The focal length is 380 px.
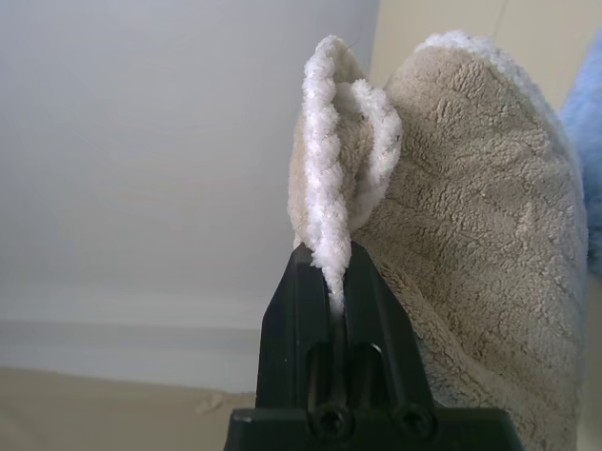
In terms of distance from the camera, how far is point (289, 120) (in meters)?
0.684

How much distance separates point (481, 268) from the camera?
132 millimetres

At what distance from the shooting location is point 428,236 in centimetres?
13.2

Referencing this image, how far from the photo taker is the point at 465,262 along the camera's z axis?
0.431ft

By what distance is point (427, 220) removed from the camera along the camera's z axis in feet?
0.432
